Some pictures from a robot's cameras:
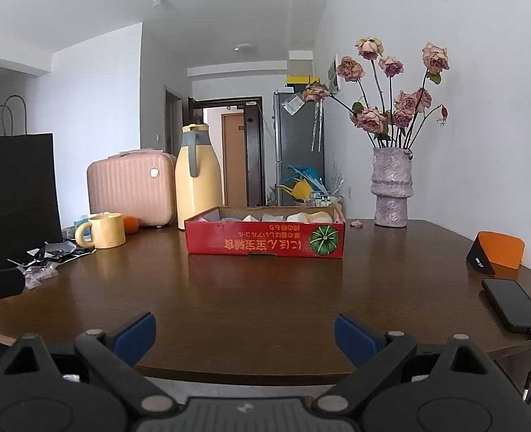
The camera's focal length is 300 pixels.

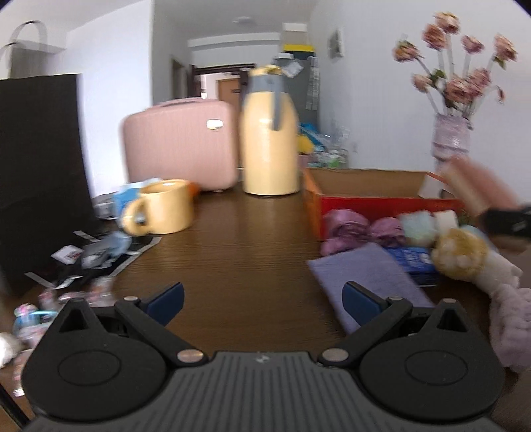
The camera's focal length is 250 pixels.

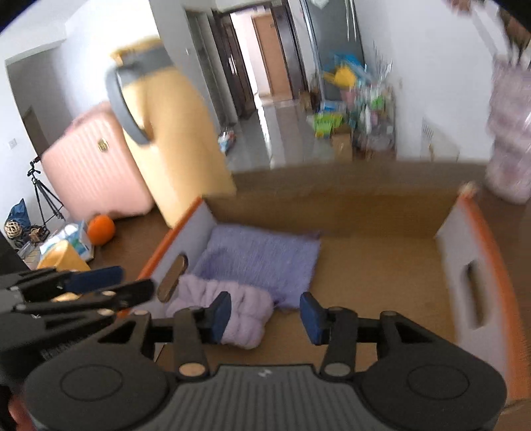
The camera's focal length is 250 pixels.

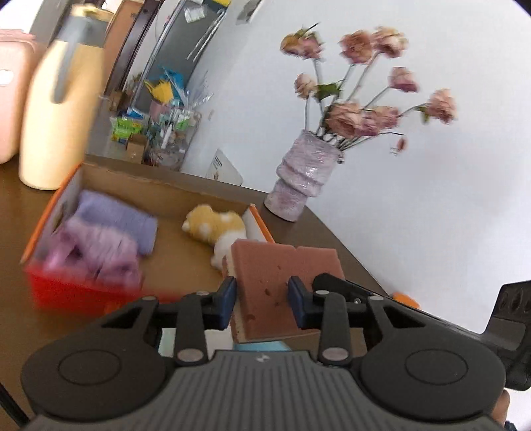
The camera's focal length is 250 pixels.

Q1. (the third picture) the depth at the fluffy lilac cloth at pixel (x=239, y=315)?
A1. Around 0.7 feet.

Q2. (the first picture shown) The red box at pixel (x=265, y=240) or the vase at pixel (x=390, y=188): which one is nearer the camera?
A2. The red box.

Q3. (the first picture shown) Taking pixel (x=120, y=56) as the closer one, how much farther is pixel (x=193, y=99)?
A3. Around 6.5 feet.

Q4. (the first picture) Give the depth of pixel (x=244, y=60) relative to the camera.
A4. Around 14.5 feet.

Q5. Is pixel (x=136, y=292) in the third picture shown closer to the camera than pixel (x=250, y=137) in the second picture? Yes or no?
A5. Yes.

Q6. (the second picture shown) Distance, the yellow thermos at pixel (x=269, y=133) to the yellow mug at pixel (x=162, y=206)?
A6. Around 0.9 feet.

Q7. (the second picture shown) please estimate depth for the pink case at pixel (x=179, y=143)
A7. Around 1.9 feet.

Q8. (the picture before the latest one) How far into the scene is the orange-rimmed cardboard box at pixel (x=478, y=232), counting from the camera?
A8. Around 0.6 feet.

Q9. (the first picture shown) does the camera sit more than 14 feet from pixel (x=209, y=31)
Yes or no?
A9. No.

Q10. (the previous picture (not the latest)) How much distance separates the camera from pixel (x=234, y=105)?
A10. Around 11.5 feet.

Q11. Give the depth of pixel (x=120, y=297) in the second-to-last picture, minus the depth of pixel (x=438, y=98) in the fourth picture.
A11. -0.9 feet.

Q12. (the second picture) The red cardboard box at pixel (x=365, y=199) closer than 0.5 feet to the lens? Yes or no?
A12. No.

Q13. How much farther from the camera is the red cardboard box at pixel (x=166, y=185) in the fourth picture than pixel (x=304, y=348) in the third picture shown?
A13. 0.6 feet.

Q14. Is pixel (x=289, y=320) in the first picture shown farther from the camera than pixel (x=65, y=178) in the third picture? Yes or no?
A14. No.

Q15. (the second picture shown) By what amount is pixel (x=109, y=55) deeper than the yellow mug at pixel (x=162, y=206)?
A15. Around 5.4 feet.

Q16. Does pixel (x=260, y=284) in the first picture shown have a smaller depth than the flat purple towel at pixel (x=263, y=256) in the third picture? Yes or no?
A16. No.

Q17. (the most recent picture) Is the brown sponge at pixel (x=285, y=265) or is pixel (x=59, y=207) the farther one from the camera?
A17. Pixel (x=59, y=207).

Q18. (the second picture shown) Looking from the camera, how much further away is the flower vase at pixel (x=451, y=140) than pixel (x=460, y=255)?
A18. Around 1.3 feet.

